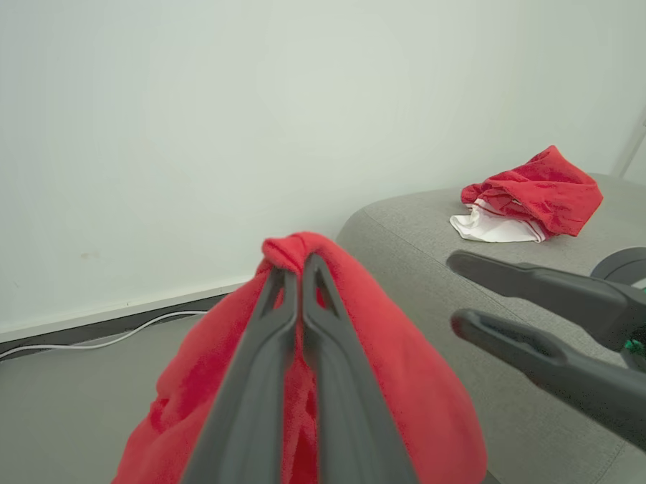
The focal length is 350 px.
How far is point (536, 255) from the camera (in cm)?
46.4
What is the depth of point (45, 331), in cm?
58.9
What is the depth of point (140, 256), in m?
0.622
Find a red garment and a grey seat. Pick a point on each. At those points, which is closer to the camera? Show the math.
Red garment: at (546, 192), depth ≈ 47.0 cm
Grey seat: at (559, 460), depth ≈ 35.8 cm
Depths: 35.8 < 47.0
Closer to the camera: grey seat
